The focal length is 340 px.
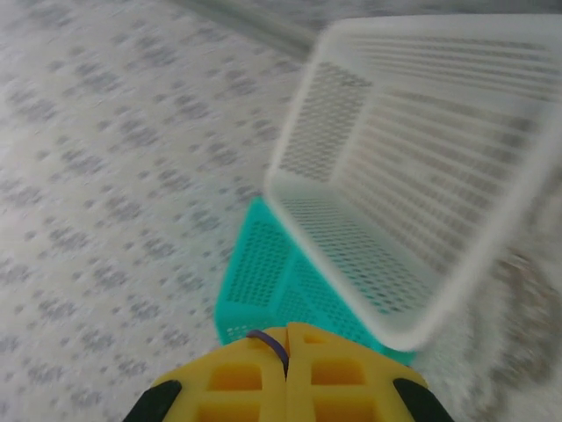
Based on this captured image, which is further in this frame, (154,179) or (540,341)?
(154,179)

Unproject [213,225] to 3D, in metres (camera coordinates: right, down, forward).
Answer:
(-0.118, 0.024, 0.591)

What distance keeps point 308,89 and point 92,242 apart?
392 mm

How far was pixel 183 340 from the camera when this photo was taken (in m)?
0.634

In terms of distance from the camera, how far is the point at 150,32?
46.5 cm

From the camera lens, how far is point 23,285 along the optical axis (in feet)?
1.608

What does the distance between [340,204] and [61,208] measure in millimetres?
401

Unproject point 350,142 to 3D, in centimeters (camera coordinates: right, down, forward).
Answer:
(10.5, -10.4, 52.3)

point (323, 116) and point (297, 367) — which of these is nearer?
point (297, 367)

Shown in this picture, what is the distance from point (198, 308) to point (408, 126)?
0.467 m

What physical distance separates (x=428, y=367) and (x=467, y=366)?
4.5cm

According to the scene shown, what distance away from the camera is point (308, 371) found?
0.225ft

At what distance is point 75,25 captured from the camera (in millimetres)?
427

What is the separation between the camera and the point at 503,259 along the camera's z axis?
318 mm

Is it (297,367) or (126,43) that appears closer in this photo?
(297,367)

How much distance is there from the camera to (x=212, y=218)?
587 millimetres

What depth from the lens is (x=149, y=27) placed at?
18.22 inches
